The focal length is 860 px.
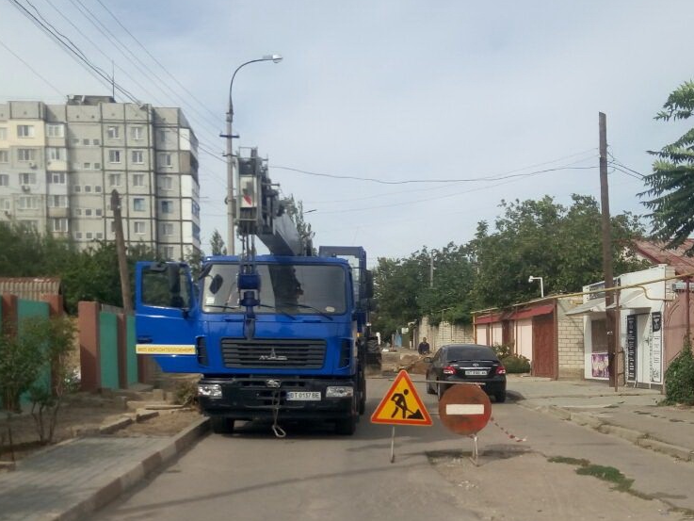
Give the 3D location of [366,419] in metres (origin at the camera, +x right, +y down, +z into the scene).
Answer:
(0.41, 3.32, 17.90)

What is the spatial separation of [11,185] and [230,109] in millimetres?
59509

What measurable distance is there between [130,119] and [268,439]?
68.6 metres

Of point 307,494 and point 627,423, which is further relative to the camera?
point 627,423

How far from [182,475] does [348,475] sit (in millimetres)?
2029

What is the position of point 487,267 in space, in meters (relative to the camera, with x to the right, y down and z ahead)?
(6.67, 0.32, 40.87)

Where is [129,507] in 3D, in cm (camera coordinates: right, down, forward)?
(-214, 243, 850)

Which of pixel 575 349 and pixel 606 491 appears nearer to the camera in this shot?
pixel 606 491

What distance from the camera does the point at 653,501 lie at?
344 inches

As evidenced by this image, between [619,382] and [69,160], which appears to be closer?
[619,382]

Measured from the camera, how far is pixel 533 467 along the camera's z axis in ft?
36.0

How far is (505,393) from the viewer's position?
927 inches

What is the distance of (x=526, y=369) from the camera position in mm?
37140

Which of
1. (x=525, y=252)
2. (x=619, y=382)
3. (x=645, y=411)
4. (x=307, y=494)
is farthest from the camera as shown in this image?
(x=525, y=252)

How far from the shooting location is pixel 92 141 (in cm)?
7788

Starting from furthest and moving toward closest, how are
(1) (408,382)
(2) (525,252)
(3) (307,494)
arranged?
(2) (525,252), (1) (408,382), (3) (307,494)

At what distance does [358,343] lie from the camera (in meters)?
15.3

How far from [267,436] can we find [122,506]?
6.28 metres

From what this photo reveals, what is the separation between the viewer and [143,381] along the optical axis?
27.1 metres

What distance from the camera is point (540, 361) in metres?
35.4

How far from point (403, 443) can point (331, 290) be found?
269cm

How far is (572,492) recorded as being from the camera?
9.23 metres

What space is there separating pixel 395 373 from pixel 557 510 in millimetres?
28339
